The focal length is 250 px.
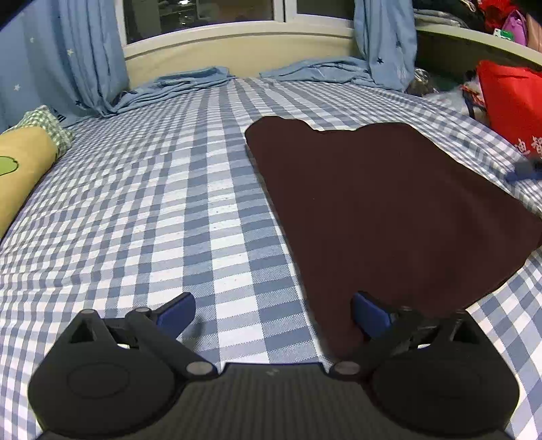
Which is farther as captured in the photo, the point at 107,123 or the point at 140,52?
the point at 140,52

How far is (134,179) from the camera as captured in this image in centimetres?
34.6

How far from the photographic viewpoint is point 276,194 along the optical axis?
26.4 cm

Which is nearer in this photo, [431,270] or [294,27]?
[431,270]

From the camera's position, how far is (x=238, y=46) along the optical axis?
93.8 centimetres

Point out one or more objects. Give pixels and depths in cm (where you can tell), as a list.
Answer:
- yellow bolster pillow (20, 169)
- dark maroon garment (389, 202): 24.7 cm
- checked bed sheet (135, 220): 27.1 cm

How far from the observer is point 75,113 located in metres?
0.814

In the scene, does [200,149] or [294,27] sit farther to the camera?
[294,27]

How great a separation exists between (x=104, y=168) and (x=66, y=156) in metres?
0.322

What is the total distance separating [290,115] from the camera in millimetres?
519

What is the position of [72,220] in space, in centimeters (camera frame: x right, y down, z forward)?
(-29.6, -2.1, 28.4)

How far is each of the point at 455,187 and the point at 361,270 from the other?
0.198 m

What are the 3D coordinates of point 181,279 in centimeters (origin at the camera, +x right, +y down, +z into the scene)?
(-8.0, 4.0, 20.7)

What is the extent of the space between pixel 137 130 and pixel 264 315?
0.610 metres

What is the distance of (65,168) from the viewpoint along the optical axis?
0.447 m

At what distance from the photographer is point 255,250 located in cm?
22.8

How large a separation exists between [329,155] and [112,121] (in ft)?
2.744

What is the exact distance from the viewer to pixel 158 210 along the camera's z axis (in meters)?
0.281
